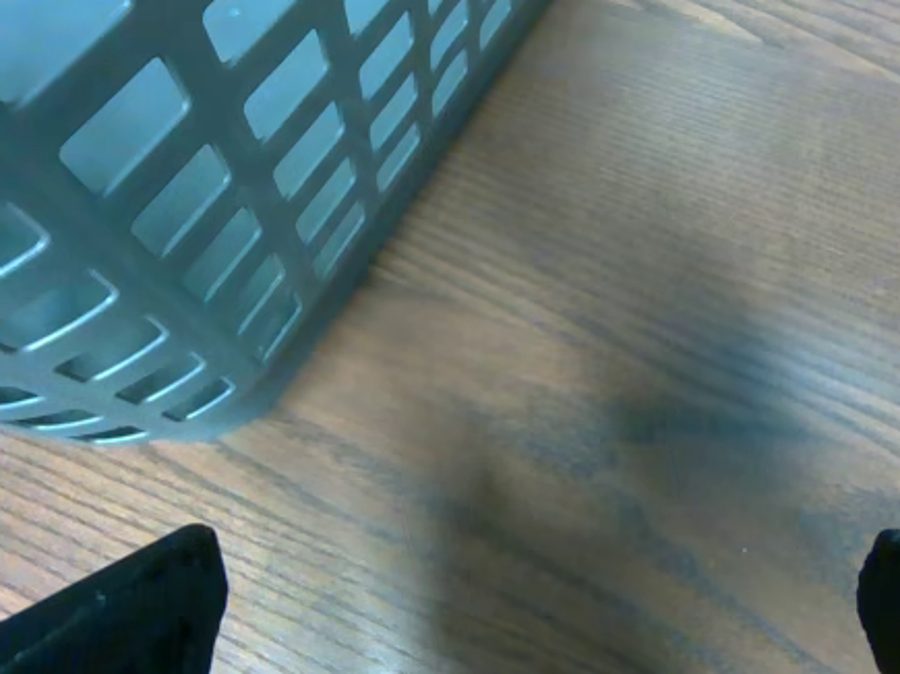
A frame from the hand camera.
Question: How far the fingers are from the grey basket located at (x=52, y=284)?
Answer: 9.3 cm

